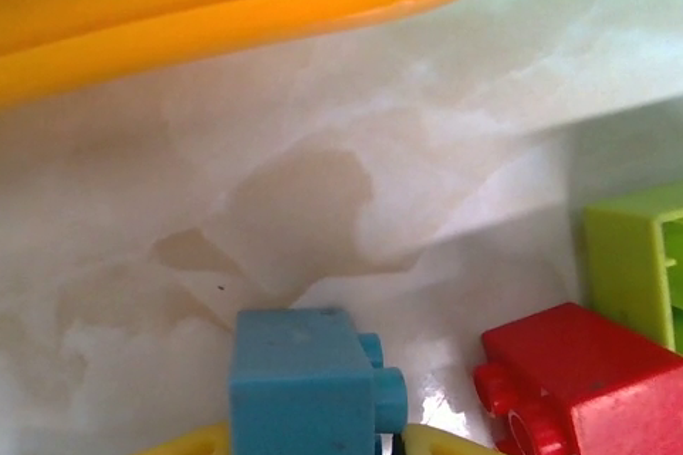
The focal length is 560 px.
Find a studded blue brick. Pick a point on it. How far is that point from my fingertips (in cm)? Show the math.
Where the fingertips would meet: pixel (323, 452), depth: about 9.4 cm
Studded blue brick: pixel (293, 398), depth: about 7.0 cm
Ahead = object depth - fingertip depth = 7.0 - 9.4 = -2.4 cm
Right of the fingertips: about -0.4 cm
Down from the fingertips: about -1.5 cm
Total distance = sqrt(ahead^2 + right^2 + down^2) = sqrt((-2.4)^2 + (-0.4)^2 + (-1.5)^2) = 2.9 cm
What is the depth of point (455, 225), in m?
0.10
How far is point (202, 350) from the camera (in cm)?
10.2
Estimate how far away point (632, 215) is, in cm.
8.9
